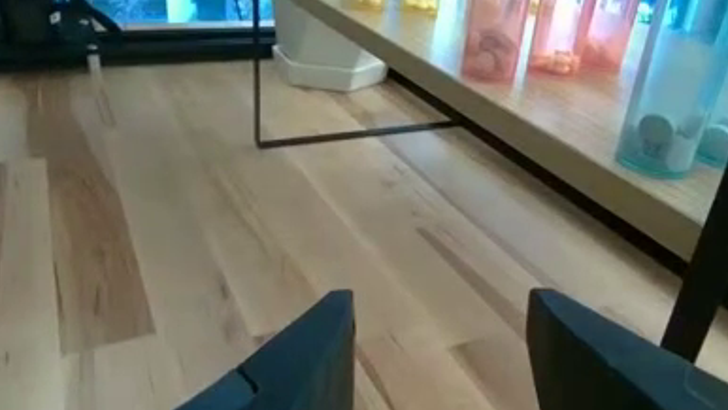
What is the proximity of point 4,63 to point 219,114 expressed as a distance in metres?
0.233

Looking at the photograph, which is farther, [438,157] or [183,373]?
[438,157]

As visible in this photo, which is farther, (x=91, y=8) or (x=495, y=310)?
(x=91, y=8)

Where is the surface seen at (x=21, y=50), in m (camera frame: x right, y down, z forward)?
(-0.342, -0.155, 0.624)

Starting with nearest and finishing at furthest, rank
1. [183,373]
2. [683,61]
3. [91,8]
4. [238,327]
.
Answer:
[683,61] → [183,373] → [238,327] → [91,8]

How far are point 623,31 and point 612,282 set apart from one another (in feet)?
0.602

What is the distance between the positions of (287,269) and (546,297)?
28.4 centimetres

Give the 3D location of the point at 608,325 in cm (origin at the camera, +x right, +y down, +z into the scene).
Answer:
(3.6, 1.8, 8.7)

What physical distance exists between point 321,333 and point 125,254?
318 mm

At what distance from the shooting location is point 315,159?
20.02 inches

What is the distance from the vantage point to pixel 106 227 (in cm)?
39.5

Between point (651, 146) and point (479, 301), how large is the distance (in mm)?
201

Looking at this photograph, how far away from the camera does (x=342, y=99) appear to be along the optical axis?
0.642 m

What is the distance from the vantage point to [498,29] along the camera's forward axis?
0.764 feet

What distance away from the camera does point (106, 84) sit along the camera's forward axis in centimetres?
61.6

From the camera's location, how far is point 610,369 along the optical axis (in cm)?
7.4

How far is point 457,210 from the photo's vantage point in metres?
0.455

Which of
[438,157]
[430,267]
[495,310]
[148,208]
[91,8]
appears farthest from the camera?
[91,8]

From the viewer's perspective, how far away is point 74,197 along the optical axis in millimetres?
424

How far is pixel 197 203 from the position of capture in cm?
43.0

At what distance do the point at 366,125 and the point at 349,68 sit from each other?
0.098 meters

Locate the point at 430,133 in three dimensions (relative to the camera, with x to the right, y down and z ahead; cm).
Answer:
(6.5, -6.8, 58.2)

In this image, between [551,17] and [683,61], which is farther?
[551,17]
